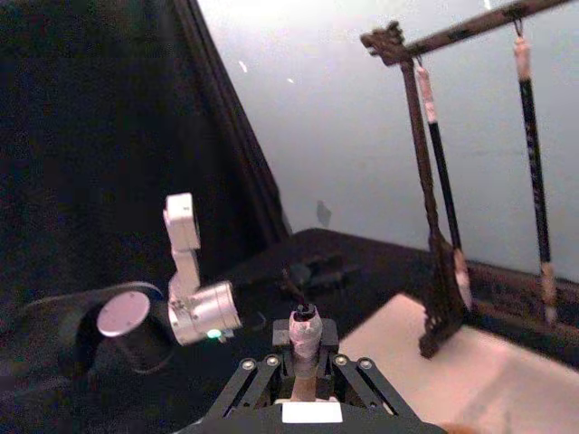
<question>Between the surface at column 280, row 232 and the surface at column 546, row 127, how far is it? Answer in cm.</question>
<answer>76.6 cm</answer>
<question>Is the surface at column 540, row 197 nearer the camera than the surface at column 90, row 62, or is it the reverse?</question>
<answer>the surface at column 540, row 197</answer>
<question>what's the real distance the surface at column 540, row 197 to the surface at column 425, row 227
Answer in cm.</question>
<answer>36.1 cm</answer>
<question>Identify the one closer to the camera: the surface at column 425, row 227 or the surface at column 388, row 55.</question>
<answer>the surface at column 388, row 55</answer>
